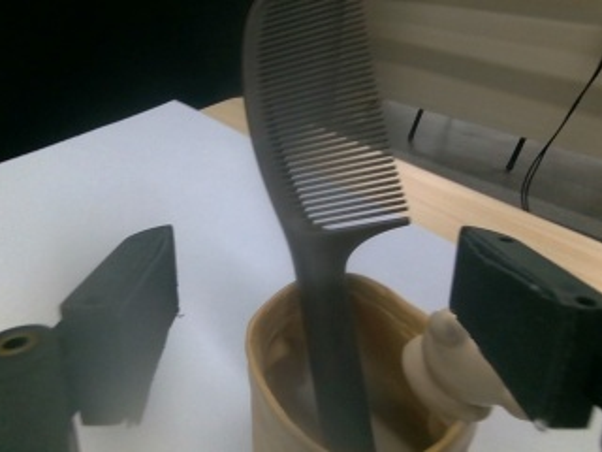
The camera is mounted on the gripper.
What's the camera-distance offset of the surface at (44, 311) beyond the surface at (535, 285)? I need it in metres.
Around 0.175 m.
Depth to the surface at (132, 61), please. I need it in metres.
Around 0.691 m.
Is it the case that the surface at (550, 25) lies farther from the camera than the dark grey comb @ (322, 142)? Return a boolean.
True
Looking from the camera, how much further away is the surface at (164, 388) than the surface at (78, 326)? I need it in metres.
Around 0.141 m.
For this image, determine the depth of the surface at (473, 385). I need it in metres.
Around 0.109 m.
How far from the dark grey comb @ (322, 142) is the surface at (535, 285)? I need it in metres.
Around 0.098 m.
